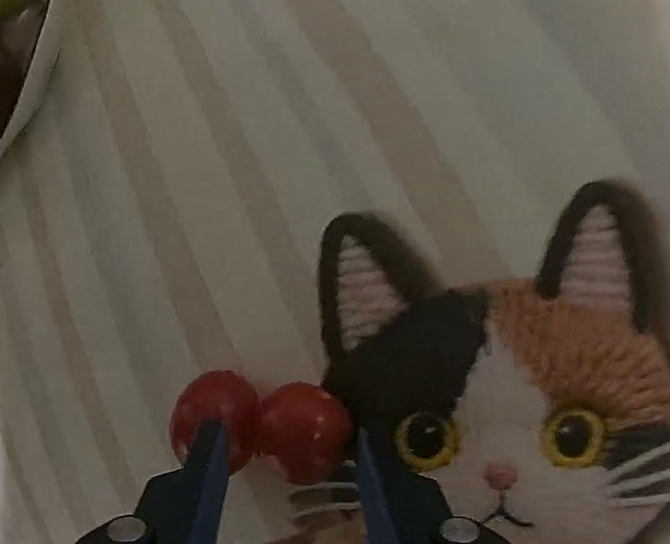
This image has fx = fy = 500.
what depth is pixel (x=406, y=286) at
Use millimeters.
approx. 129 millimeters
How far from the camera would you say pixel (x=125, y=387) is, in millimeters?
approx. 165 millimeters
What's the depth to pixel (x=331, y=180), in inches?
approx. 5.5 inches
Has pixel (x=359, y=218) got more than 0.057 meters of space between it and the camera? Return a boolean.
true
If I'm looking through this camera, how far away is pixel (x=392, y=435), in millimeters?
approx. 128 millimeters
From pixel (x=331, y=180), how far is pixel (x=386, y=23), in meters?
approx. 0.050 meters
